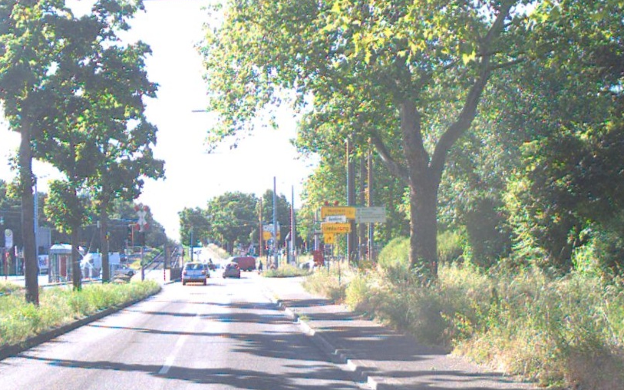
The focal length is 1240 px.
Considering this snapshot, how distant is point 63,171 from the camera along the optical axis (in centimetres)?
4263

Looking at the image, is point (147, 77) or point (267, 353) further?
point (147, 77)

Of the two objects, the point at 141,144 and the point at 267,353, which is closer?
the point at 267,353

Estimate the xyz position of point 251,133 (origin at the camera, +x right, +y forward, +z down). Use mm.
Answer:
(-1737, 35447, -1660)

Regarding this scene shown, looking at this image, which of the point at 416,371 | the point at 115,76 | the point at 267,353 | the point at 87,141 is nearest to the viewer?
the point at 416,371

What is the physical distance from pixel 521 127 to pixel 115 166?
53.9 feet

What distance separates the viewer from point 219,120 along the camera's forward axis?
35407 mm

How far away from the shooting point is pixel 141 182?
54123 millimetres

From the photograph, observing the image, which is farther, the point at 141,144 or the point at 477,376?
the point at 141,144

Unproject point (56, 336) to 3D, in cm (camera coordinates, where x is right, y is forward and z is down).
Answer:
(-519, 2491, 273)

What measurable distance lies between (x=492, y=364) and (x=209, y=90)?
20.1m

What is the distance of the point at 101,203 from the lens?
5262 cm

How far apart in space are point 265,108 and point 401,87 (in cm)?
1068

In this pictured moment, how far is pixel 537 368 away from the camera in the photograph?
1501 centimetres

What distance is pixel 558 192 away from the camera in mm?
27256

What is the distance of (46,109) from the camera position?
32.9m

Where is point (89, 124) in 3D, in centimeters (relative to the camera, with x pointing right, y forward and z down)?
(-634, 3526, -191)

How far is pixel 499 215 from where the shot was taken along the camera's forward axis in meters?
48.3

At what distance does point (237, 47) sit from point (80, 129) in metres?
11.1

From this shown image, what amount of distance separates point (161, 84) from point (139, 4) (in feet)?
7.05

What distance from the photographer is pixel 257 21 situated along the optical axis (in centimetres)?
3512

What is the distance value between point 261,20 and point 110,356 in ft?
49.3

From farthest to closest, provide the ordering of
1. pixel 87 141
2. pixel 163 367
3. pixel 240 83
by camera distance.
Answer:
pixel 87 141 > pixel 240 83 > pixel 163 367
